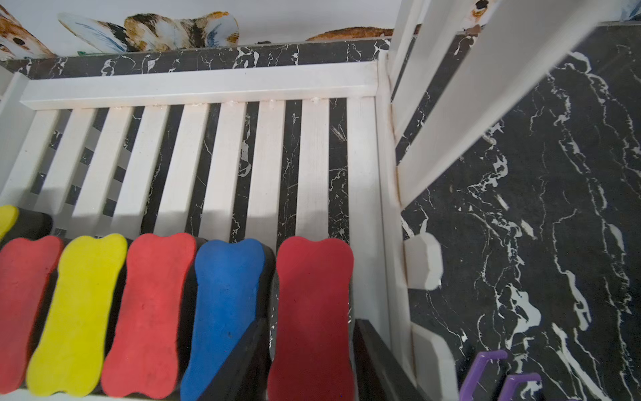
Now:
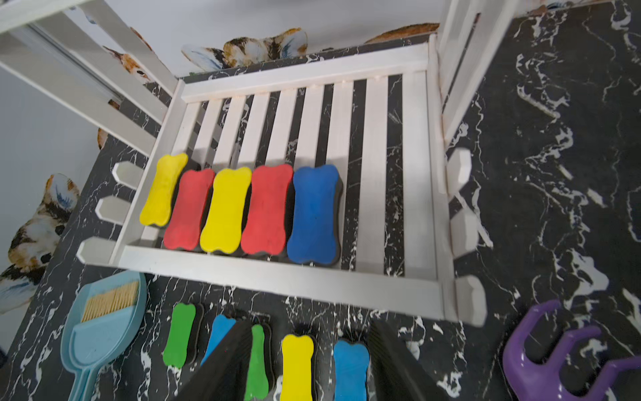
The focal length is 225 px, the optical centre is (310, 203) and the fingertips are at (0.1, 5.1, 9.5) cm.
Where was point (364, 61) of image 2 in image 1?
[298, 77]
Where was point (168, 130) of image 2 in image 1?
out of view
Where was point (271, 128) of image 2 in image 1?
[168, 163]
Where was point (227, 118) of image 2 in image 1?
[99, 141]
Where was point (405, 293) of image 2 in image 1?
out of view
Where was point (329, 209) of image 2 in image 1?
[250, 317]
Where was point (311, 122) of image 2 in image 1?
[227, 162]
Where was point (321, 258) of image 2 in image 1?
out of view
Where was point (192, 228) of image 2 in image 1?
[14, 350]
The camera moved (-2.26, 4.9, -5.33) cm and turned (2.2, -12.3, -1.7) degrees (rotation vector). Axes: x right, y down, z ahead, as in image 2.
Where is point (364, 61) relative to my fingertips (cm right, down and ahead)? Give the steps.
Same point in image 1: (298, 77)
Lens distortion: small, but non-square pixels can throw off triangulation
Depth ≈ 21.7 cm
Right of the camera ≈ 5.2 cm
Down from the camera ≈ -12.8 cm
Offset = (right, down, depth) − fingertips = (5.2, -12.8, 21.7) − (0.1, 5.1, 9.5) = (5.1, -17.9, 12.2) cm
Between the fingers? no
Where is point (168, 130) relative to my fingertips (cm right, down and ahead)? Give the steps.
Same point in image 1: out of view, so can't triangulate
Depth ≈ 25.9 cm
Right of the camera ≈ -16.4 cm
Down from the camera ≈ -7.8 cm
Offset = (right, down, depth) − fingertips = (-16.4, -7.8, 25.9) − (0.1, 5.1, 9.5) = (-16.5, -12.9, 16.4) cm
Between the fingers? no
